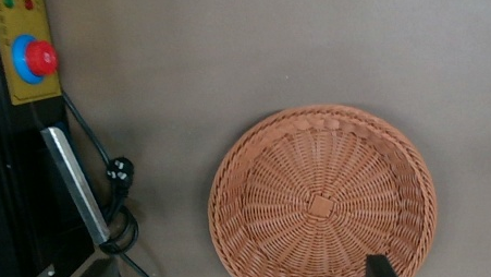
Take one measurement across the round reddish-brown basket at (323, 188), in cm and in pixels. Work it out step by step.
True size ≈ 29.0 cm
Opposite edges: (209, 211), (436, 211)
Size in pixels = 436 - 209 = 227 px
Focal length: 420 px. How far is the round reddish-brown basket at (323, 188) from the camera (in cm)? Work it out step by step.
Distance from the camera = focal length × true size / size in pixels = 420 × 29.0 / 227 = 53.7 cm
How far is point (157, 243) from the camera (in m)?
0.615
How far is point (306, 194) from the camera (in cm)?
58.0
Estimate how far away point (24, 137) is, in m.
0.483
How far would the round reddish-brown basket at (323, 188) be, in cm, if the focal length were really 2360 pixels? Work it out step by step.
Distance from the camera = focal length × true size / size in pixels = 2360 × 29.0 / 227 = 301.5 cm
